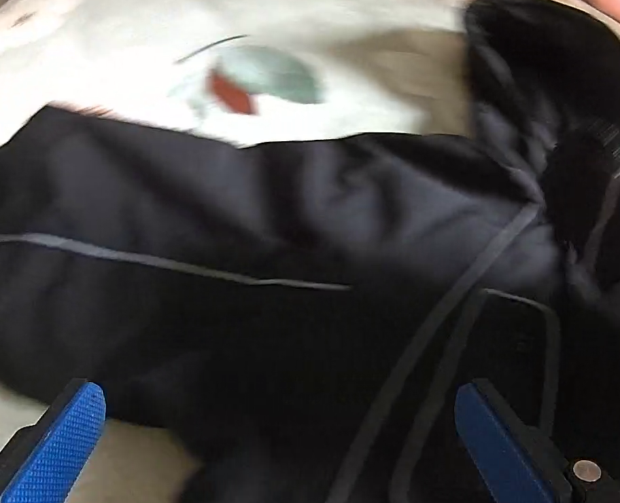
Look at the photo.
Operator: How do the point at (237, 246) and the floral bed sheet seen at (130, 27) compare, which is closer to the camera?
Robot: That's the point at (237, 246).
Operator: Given the point at (255, 11) and the hood seen at (558, 68), return the one farther from the camera.
Robot: Farther: the point at (255, 11)
Operator: Which of these is closer to the viewer: the point at (212, 478) or the point at (285, 263)?
Robot: Going with the point at (212, 478).
Operator: How far is the point at (255, 11) away from the floral bed sheet seen at (130, 27)?
Robot: It comes to 6.2 inches.
